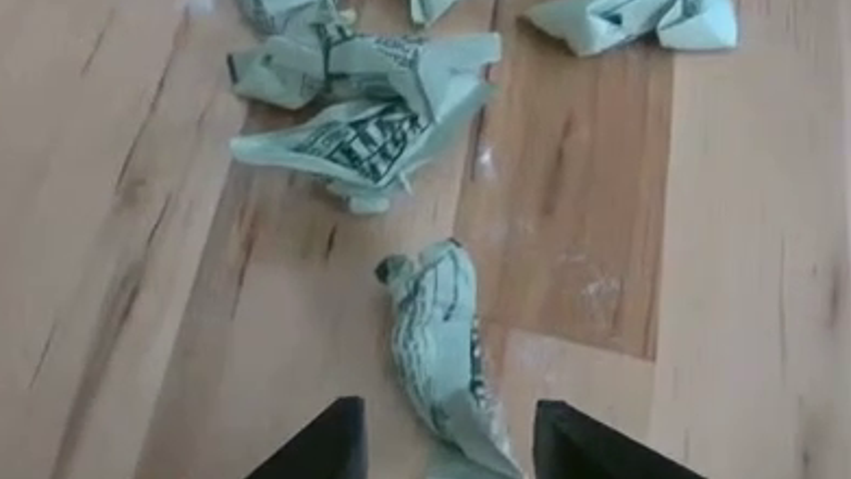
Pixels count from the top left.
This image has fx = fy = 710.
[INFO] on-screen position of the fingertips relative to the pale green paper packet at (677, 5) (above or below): Below.
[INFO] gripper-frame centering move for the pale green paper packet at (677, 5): Right by 2.1 inches and up by 2.5 inches.
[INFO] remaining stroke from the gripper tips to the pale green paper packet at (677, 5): 2.9 inches.
